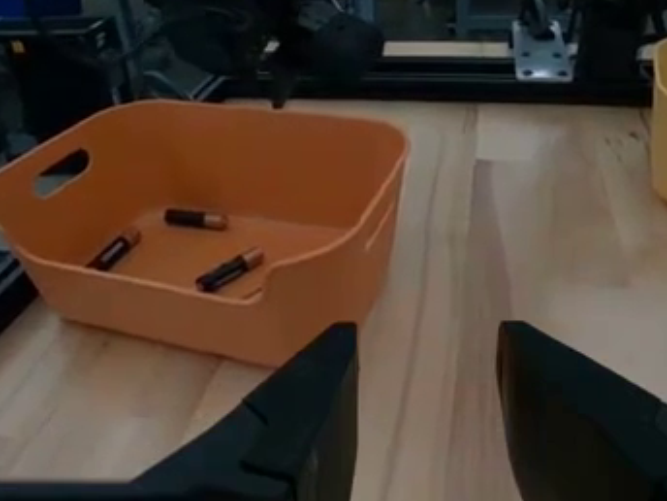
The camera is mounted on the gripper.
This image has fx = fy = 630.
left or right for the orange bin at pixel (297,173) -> The orange bin at pixel (297,173) lies to the gripper's left.
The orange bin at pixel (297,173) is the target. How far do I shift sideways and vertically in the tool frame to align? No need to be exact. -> The alignment correction needed for the orange bin at pixel (297,173) in the end effector's frame is 5cm left and 4cm down.
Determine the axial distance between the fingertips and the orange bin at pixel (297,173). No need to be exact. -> The forward offset of the orange bin at pixel (297,173) from the gripper's fingertips along the tool axis is 28cm.
